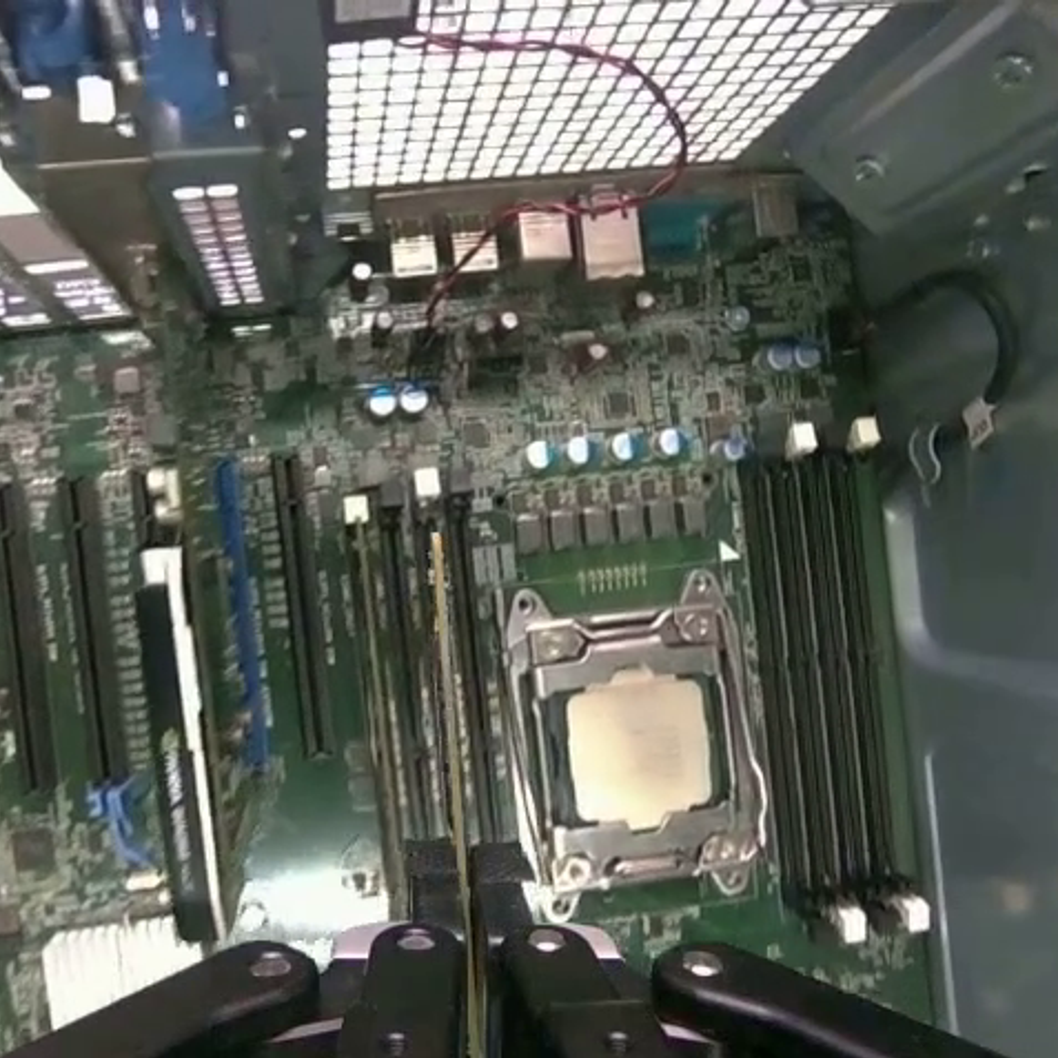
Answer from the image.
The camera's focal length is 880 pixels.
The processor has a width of 4.5 centimeters.
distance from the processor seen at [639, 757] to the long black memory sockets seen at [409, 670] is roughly 7.5 centimeters
